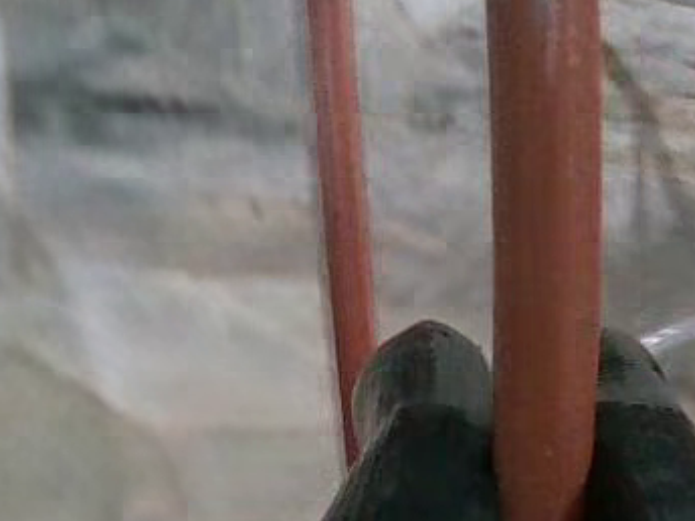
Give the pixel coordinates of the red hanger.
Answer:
[542,261]

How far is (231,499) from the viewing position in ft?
2.497

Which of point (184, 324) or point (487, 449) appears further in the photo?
point (184, 324)

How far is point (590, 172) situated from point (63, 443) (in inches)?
28.82

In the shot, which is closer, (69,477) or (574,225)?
(574,225)

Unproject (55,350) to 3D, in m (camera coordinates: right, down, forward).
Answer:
(-0.247, 0.079, 0.731)

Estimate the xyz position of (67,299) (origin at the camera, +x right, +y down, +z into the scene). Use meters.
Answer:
(-0.238, 0.036, 0.737)

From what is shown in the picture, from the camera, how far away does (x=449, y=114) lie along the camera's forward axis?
0.861 meters

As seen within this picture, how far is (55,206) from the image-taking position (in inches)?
29.14

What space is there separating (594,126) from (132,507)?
742 mm

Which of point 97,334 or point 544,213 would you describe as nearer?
point 544,213

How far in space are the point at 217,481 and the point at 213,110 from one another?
1.122ft

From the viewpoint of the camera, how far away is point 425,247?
0.839 meters

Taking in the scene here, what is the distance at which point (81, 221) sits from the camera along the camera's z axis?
29.37 inches

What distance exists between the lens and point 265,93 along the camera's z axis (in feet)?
2.652

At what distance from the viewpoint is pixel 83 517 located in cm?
72.6

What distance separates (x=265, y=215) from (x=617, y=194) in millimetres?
394

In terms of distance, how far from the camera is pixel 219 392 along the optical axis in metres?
0.767
